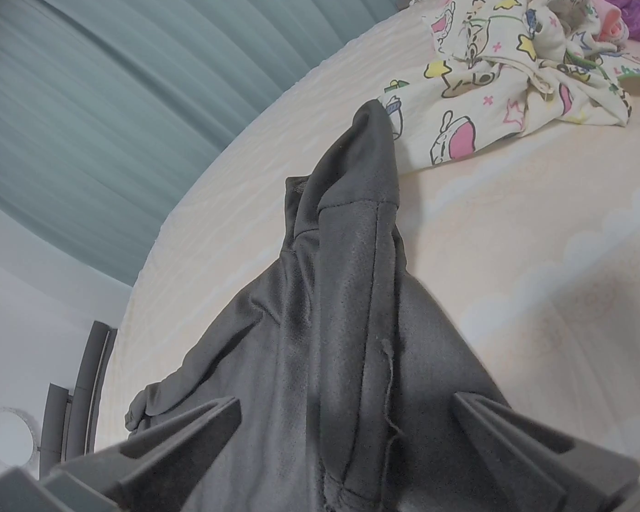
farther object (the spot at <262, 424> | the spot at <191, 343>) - the spot at <191, 343>
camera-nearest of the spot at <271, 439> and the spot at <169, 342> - the spot at <271, 439>
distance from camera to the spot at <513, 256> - 9.2 centimeters
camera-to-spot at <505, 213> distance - 10.5 centimeters
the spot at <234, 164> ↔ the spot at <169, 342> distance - 49.5 centimeters
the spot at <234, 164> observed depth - 63.3 centimeters
